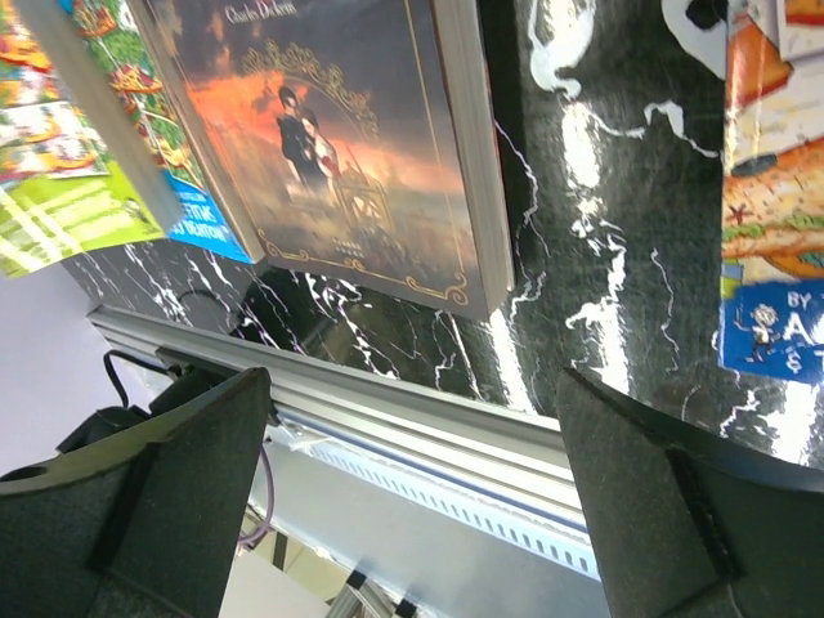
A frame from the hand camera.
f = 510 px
(1) Tell me whether the jaws would still fall short of the cover at [318, 97] once pushed 14 cm along their axis.
Solution: No.
(2) Relative to my gripper, is the cover at [318, 97] on the left or the right?
Solution: left
